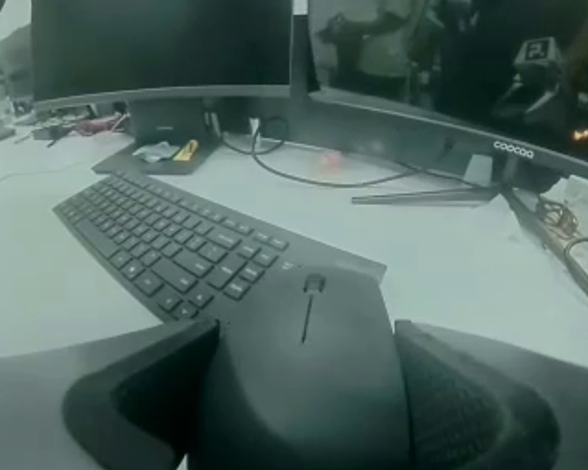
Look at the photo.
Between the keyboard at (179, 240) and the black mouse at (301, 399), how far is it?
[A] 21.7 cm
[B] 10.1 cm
A
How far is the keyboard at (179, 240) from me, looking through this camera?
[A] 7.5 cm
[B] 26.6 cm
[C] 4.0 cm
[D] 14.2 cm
B
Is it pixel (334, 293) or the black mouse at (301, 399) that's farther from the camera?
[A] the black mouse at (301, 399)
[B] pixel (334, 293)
B
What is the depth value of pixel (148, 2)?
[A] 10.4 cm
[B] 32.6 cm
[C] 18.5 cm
B
